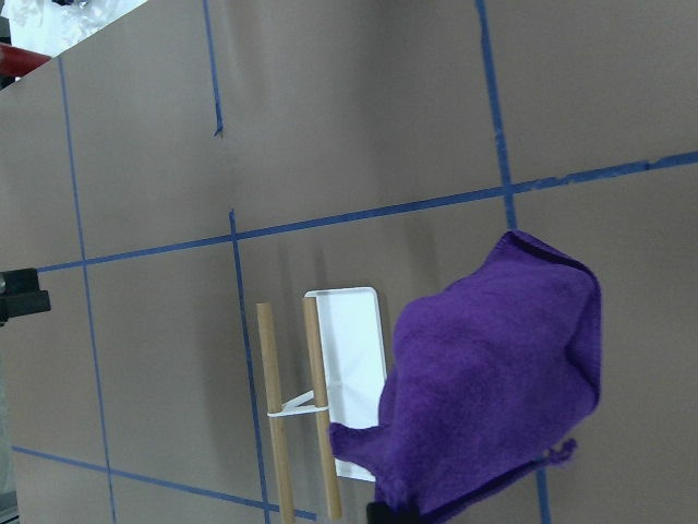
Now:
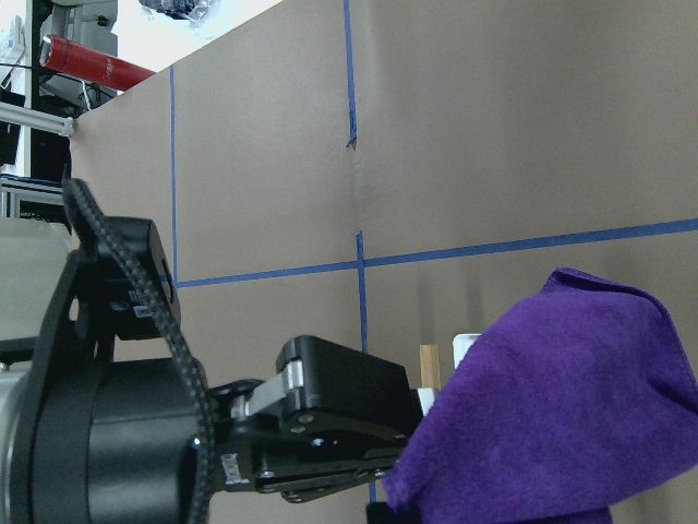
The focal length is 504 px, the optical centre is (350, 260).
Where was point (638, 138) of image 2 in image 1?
[423, 129]
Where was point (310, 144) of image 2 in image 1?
[186, 133]
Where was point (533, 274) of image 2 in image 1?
[358, 240]
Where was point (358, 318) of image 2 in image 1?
[235, 283]
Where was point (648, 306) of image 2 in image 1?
moved
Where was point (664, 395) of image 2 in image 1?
moved
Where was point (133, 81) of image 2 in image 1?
[27, 67]
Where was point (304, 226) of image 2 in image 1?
[187, 206]
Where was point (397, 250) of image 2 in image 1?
[261, 224]
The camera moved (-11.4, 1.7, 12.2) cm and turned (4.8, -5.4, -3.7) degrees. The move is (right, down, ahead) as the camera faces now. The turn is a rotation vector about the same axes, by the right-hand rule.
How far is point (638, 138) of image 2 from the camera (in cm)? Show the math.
In image 1: (423, 129)
Lens distortion: small
With the camera's turn undone = (423, 129) rotated by (-4.8, 5.4, 3.7) degrees = (478, 178)
Parallax in x = 478 - 638 = -160 px
Pixels from centre = 478 - 350 = 128 px
Depth = (focal length * move right - pixels from centre * move ahead) / parallax = (504 * (-11.4) - 128 * 12.2) / (-160) = (-5745.6 - 1561.6) / (-160) = -7307.2 / (-160) = 45.7 cm
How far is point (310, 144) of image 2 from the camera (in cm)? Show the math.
In image 1: (186, 133)
Lens distortion: small
With the camera's turn undone = (186, 133) rotated by (-4.8, 5.4, 3.7) degrees = (246, 171)
Parallax in x = 246 - 310 = -64 px
Pixels from centre = 246 - 350 = -104 px
Depth = (focal length * move right - pixels from centre * move ahead) / parallax = (504 * (-11.4) - (-104) * 12.2) / (-64) = (-5745.6 - (-1268.8)) / (-64) = -4476.8 / (-64) = 70.0 cm
